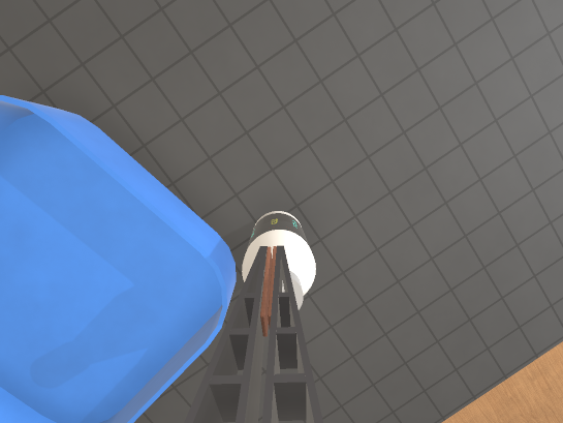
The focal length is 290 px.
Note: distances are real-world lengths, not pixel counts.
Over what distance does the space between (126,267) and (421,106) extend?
389mm

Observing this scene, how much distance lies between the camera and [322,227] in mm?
351

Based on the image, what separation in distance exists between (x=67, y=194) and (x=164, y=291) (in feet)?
0.491

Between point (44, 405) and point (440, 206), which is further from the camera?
point (44, 405)

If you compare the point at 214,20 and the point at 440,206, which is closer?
the point at 214,20

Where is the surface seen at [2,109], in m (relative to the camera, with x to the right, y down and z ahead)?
(-0.261, -0.097, 0.288)

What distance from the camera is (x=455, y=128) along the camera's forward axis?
0.334 meters

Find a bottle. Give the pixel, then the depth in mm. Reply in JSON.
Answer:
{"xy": [293, 247], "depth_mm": 228}

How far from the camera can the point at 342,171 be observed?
1.115 feet

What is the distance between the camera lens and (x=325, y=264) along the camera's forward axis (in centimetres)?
35.9

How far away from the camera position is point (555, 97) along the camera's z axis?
0.329m

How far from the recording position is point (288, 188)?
342 millimetres

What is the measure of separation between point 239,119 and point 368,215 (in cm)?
18.7

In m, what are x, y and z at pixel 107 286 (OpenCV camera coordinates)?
(-0.199, 0.086, 0.354)

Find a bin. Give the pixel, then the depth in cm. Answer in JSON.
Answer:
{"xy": [75, 280], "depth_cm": 35.2}

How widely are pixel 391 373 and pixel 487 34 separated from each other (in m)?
0.430

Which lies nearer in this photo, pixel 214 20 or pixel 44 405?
pixel 214 20

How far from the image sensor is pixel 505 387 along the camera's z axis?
3.641ft

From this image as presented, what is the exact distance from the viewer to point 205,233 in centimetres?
31.9
